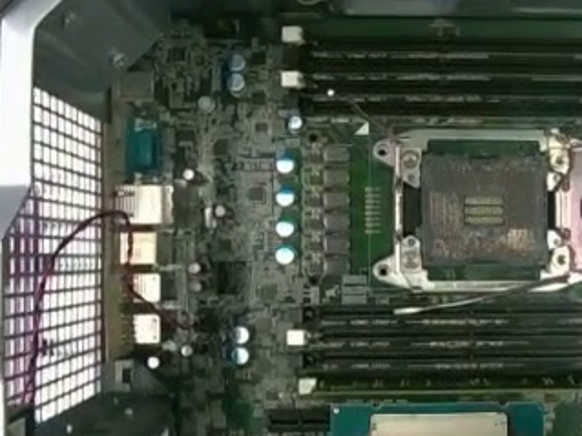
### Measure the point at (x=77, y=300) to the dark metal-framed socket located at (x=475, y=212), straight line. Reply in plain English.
Between the point at (x=77, y=300) and the dark metal-framed socket located at (x=475, y=212), the distance is 17.4 cm.

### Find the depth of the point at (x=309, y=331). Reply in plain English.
As far as I can tell, the point at (x=309, y=331) is 32.8 cm from the camera.

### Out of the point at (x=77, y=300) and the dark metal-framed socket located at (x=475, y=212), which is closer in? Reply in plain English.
Depth-wise, of the point at (x=77, y=300) and the dark metal-framed socket located at (x=475, y=212), the nearer is the point at (x=77, y=300).

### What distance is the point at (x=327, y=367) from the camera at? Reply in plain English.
Seen from the camera, the point at (x=327, y=367) lies at a depth of 33.0 cm.

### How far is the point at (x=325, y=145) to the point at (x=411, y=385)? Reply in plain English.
A straight line from the point at (x=325, y=145) to the point at (x=411, y=385) would be 11.8 cm long.

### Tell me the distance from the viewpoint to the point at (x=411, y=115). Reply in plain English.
Relative to the camera, the point at (x=411, y=115) sits at a depth of 33.5 cm.

